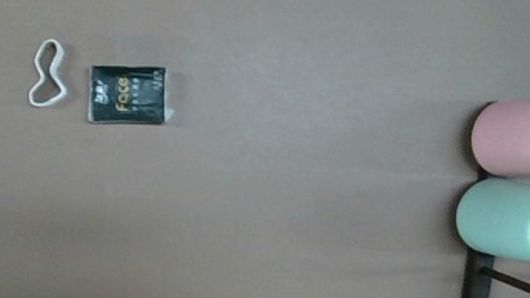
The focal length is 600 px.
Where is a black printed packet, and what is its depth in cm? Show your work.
Location: (125, 94)
Endpoints: (91, 95), (163, 95)
Span in the image = 163 - 91 = 72 px
Physical span ≈ 7.0 cm
Depth = focal length · physical span / span in the image = 600 · 7.0 / 72 = 58.3 cm
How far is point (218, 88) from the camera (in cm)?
60.1
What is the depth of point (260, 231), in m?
0.622
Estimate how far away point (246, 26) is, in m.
0.593
